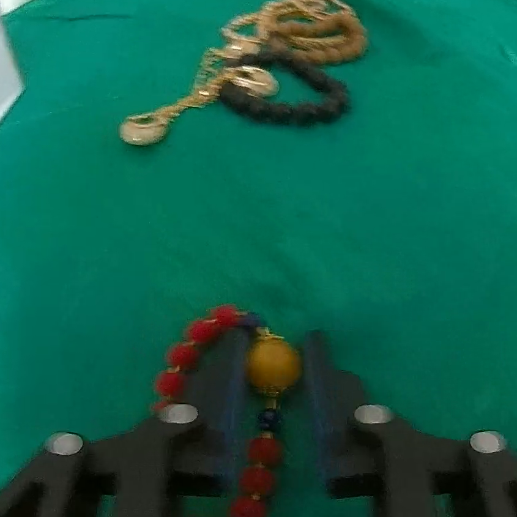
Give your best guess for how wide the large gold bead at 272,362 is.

0.017 m

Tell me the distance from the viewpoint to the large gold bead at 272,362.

0.107 m

